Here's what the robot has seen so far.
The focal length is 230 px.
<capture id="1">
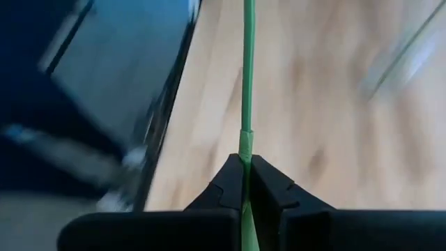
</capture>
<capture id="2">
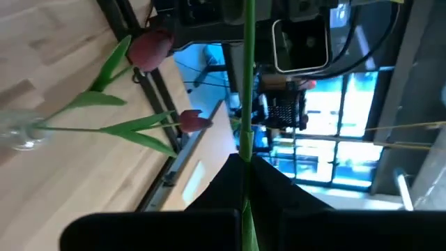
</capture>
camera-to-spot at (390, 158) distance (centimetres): 406.2
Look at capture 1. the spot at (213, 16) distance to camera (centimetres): 50.4
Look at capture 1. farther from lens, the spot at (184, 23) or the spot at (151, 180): spot at (184, 23)
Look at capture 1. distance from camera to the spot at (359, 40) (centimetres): 41.7
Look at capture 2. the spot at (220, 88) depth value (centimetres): 341.8
